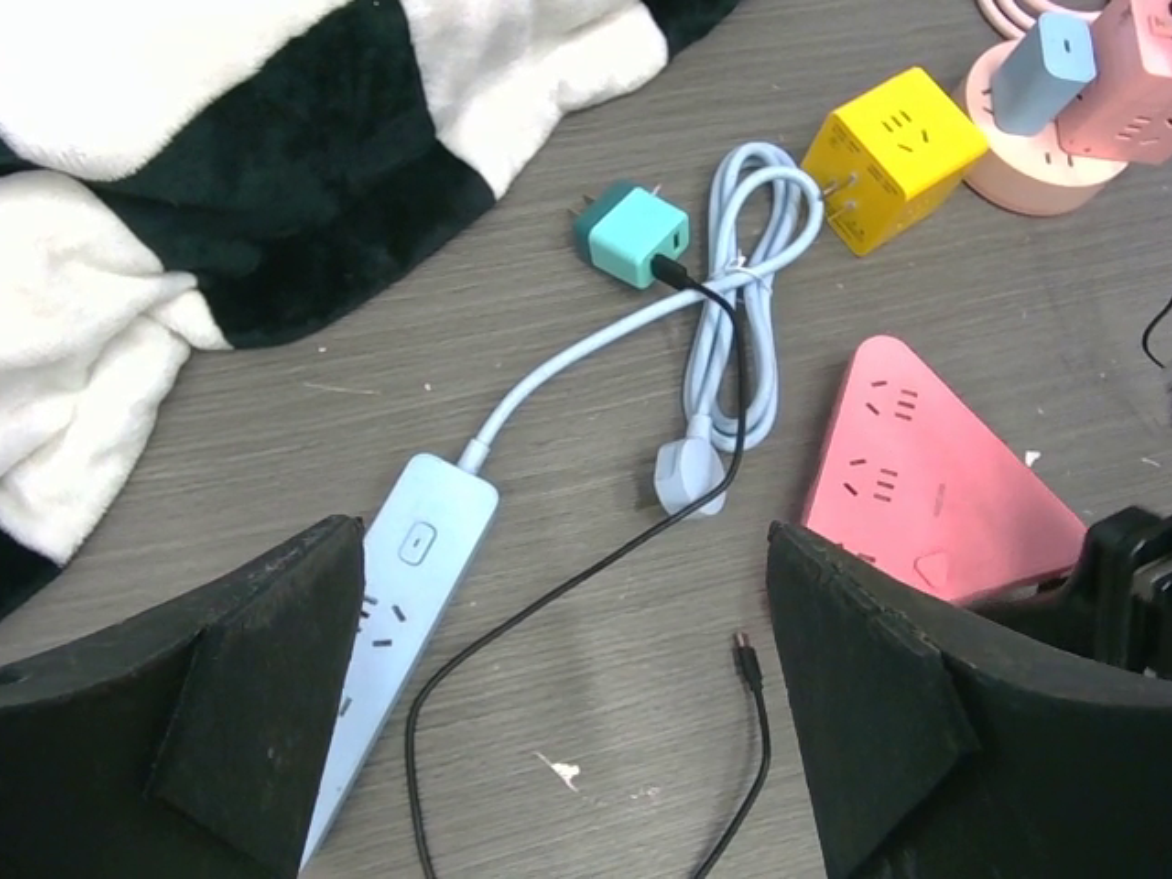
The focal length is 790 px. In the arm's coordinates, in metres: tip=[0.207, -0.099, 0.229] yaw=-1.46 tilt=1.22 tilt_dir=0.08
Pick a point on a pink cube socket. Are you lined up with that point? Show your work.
Pink cube socket: at (1156, 96)
Where the gripper would land, going straight down: (527, 650)
Gap right in the image ≈ 0.298 m
Gap up in the image ≈ 0.257 m
Image right, in the arm's axes = (cos(yaw), sin(yaw)) = (cos(-1.46), sin(-1.46)) = (0.111, -0.994)
Image up, in the arm's axes = (-sin(yaw), cos(yaw)) = (0.994, 0.111)
Move = gap right × image right + gap up × image up = 0.298 × (0.111, -0.994) + 0.257 × (0.994, 0.111) = (0.289, -0.268) m
Goal = tip + move = (0.207, -0.099) + (0.289, -0.268) = (0.496, -0.367) m
Length of the move = √(0.289² + (-0.268)²) = 0.394 m
Lined up (within 0.02 m)? 0.394 ≥ 0.02, so no
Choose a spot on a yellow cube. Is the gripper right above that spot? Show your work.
Yellow cube: at (898, 147)
Where the gripper would land, going straight down: (527, 650)
Gap right in the image ≈ 0.172 m
Gap up in the image ≈ 0.231 m
Image right, in the arm's axes = (cos(yaw), sin(yaw)) = (cos(-1.46), sin(-1.46)) = (0.111, -0.994)
Image up, in the arm's axes = (-sin(yaw), cos(yaw)) = (0.994, 0.111)
Move = gap right × image right + gap up × image up = 0.172 × (0.111, -0.994) + 0.231 × (0.994, 0.111) = (0.249, -0.145) m
Goal = tip + move = (0.207, -0.099) + (0.249, -0.145) = (0.456, -0.244) m
Length of the move = √(0.249² + (-0.145)²) = 0.288 m
Lined up (within 0.02 m)? 0.288 ≥ 0.02, so no
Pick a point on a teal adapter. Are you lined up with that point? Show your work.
Teal adapter: at (632, 227)
Where the gripper would land, going straight down: (527, 650)
Gap right in the image ≈ 0.045 m
Gap up in the image ≈ 0.198 m
Image right, in the arm's axes = (cos(yaw), sin(yaw)) = (cos(-1.46), sin(-1.46)) = (0.111, -0.994)
Image up, in the arm's axes = (-sin(yaw), cos(yaw)) = (0.994, 0.111)
Move = gap right × image right + gap up × image up = 0.045 × (0.111, -0.994) + 0.198 × (0.994, 0.111) = (0.202, -0.023) m
Goal = tip + move = (0.207, -0.099) + (0.202, -0.023) = (0.409, -0.122) m
Length of the move = √(0.202² + (-0.023)²) = 0.203 m
Lined up (within 0.02 m)? 0.203 ≥ 0.02, so no
